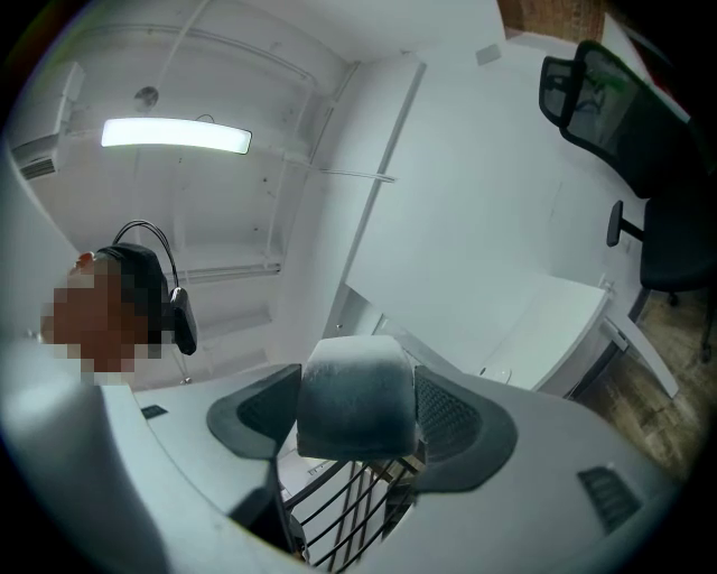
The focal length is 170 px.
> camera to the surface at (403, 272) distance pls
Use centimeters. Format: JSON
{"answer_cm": 136.8}
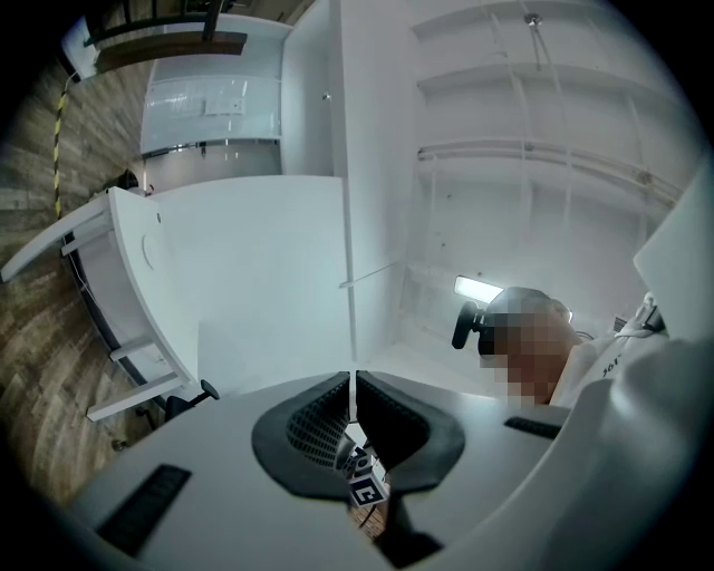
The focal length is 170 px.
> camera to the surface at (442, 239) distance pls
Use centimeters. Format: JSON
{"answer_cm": 228.0}
